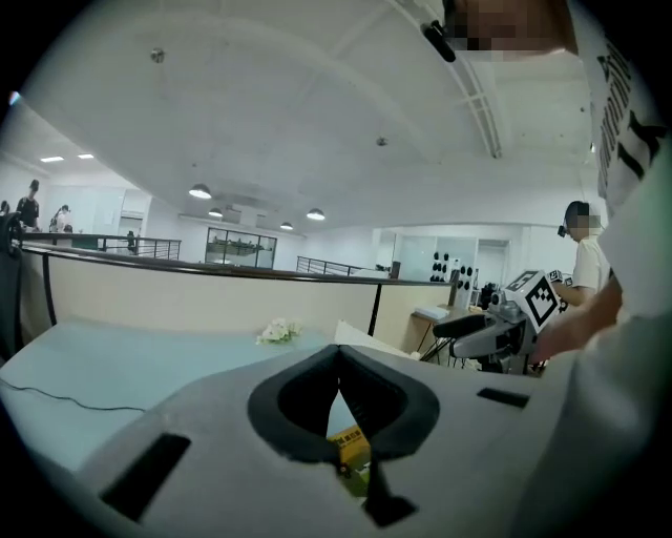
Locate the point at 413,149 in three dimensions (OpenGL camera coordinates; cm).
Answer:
(161.0, 241.0, -263.1)

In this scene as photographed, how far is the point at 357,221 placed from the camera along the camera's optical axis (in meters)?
4.44

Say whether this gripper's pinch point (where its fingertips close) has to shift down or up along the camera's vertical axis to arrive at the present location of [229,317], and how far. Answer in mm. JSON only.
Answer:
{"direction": "down", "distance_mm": 155}

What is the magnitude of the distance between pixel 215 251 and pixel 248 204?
2.00 meters

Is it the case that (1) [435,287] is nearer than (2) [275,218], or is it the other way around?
(1) [435,287]

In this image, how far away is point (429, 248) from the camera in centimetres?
456.4

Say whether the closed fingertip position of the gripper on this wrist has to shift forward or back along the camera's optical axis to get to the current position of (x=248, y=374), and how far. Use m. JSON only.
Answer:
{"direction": "back", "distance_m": 0.048}

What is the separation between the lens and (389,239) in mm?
5227

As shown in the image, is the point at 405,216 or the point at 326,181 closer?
the point at 405,216

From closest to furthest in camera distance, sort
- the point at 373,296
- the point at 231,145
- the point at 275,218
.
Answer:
1. the point at 373,296
2. the point at 231,145
3. the point at 275,218

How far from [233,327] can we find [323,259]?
487.3 centimetres

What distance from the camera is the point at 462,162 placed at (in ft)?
7.60

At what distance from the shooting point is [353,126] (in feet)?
7.72

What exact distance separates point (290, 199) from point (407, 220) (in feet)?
13.35

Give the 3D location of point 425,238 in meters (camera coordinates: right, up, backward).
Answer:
(2.937, 0.921, -4.676)

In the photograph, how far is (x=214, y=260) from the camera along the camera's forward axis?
15.207 ft

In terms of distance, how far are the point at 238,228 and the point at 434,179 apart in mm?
5826

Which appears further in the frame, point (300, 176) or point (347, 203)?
point (347, 203)

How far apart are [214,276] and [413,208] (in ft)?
12.17

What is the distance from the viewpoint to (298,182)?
437.9 centimetres

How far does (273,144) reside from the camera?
2.85 metres

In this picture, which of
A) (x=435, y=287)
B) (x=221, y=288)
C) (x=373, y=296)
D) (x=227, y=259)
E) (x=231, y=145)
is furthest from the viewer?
(x=227, y=259)

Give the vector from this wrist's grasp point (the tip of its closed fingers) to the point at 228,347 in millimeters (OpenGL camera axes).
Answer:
(-385, -233, -351)

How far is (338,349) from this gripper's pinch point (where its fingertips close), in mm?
11

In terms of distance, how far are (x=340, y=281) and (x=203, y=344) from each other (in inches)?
27.17

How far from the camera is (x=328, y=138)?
269.8 centimetres

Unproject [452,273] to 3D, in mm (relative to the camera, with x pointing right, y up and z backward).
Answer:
(2158, -136, -2532)
